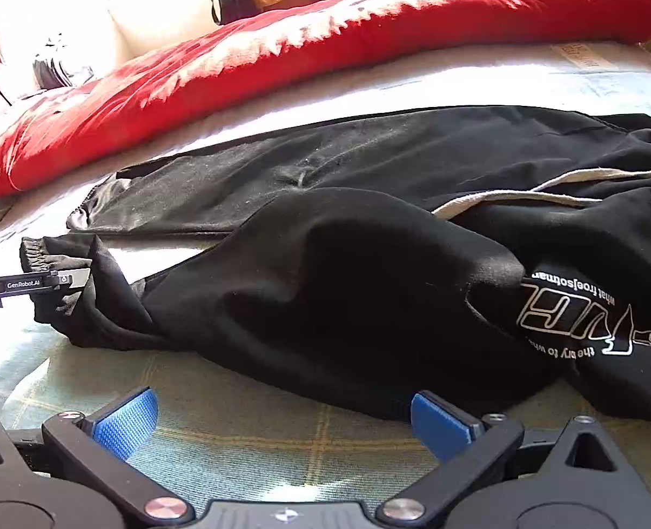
From the camera, how far is the bed @ x=245, y=446?
a. 0.15 m b. 0.06 m c. 0.10 m d. 0.23 m
Answer: d
From the camera, how far is the black sweatpants @ x=354, y=274?
a. 0.41 m b. 0.21 m
Answer: b
From the camera, how far is pixel x=377, y=127?
a. 0.29 m b. 0.73 m c. 1.16 m d. 0.46 m
Answer: d
From the camera, how far is pixel x=443, y=424?
a. 0.10 m b. 0.17 m
Answer: a
From the camera, how far is pixel x=249, y=430?
a. 0.24 m b. 0.47 m c. 0.92 m d. 1.80 m
Answer: a
From the camera, how far is pixel x=400, y=122?
a. 0.84 m b. 0.45 m c. 0.24 m
Answer: b
Assess if pixel x=19, y=40 is at a larger distance from the camera than pixel x=543, y=142.
a. No b. Yes
Answer: b
